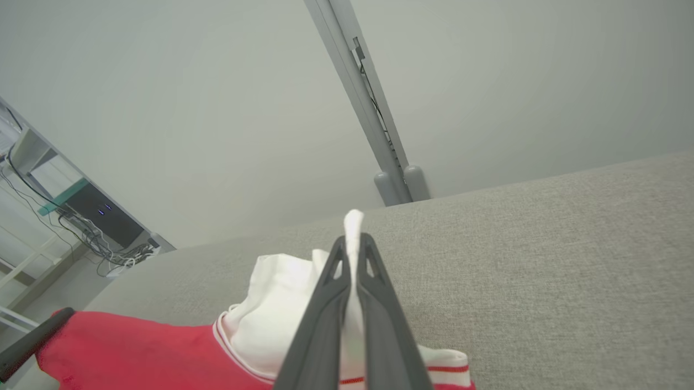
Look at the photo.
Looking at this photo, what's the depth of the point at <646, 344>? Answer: approx. 12.4 centimetres
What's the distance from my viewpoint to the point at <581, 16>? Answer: approx. 37.0 centimetres
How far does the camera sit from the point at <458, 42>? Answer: approx. 43.2 centimetres
